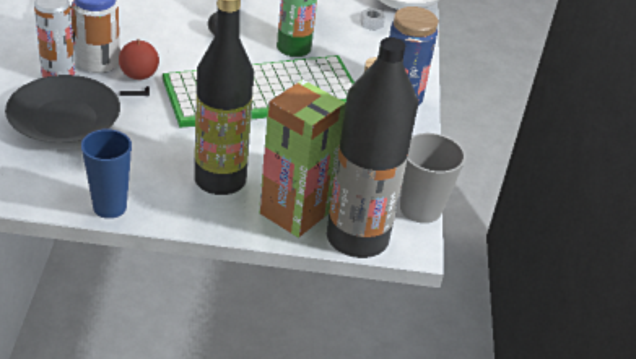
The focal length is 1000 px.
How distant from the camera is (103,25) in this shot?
1.554m

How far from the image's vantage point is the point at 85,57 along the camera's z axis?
1.591 m

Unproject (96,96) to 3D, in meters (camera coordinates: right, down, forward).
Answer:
(-0.341, -0.128, 1.546)

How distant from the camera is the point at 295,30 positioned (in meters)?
1.671

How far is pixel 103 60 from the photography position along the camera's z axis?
1595 millimetres

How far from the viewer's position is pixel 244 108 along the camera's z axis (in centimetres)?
134.0

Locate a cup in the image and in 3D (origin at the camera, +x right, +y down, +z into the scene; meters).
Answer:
[108, 173], at (-0.273, -0.009, 1.300)

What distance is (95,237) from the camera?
4.446 ft

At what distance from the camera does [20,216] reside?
1.348 meters

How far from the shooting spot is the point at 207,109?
1.332 m

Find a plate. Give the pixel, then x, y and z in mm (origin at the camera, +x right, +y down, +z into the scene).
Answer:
(62, 108), at (-390, -109, 1531)

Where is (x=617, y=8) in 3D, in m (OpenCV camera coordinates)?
(0.512, -0.291, 1.757)

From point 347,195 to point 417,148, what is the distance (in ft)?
0.553

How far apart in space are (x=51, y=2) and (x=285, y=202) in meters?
0.489

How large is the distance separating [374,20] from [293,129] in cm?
56.7
